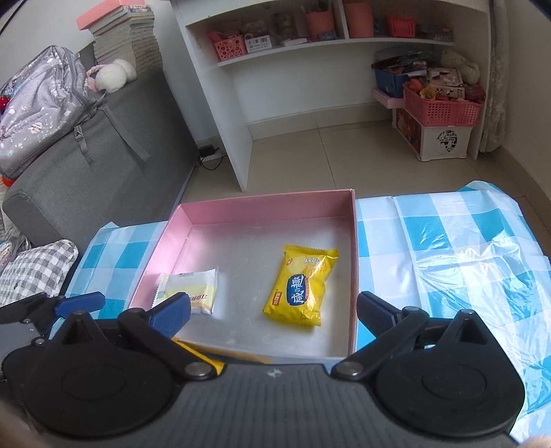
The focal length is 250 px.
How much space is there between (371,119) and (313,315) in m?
1.17

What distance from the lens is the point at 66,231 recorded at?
42.9 cm

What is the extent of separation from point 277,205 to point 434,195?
0.760 feet

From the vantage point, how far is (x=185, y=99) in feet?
3.23

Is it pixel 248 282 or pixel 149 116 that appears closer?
pixel 248 282

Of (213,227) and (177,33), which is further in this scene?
(177,33)

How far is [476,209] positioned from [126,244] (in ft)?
1.88

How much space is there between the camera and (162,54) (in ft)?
2.69

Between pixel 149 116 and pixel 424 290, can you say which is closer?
pixel 424 290

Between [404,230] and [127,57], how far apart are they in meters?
0.97

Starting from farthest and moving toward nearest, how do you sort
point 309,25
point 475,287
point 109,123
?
point 309,25 → point 109,123 → point 475,287

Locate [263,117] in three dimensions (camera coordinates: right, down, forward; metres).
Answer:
(-0.045, -0.559, 1.138)

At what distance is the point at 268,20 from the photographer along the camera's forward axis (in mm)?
738

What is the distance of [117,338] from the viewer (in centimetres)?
7.4

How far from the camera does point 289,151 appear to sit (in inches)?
42.30

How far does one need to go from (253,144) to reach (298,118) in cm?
25.0

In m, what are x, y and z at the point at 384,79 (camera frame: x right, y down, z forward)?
(0.469, -0.651, 0.858)

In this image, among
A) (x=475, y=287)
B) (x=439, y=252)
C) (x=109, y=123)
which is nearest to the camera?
(x=475, y=287)

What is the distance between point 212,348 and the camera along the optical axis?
0.21 m

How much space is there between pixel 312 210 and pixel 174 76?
0.99 m

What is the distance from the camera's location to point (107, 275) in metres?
0.36

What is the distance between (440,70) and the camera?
0.62 meters

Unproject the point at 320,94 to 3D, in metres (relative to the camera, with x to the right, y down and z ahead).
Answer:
(0.222, -0.646, 1.044)
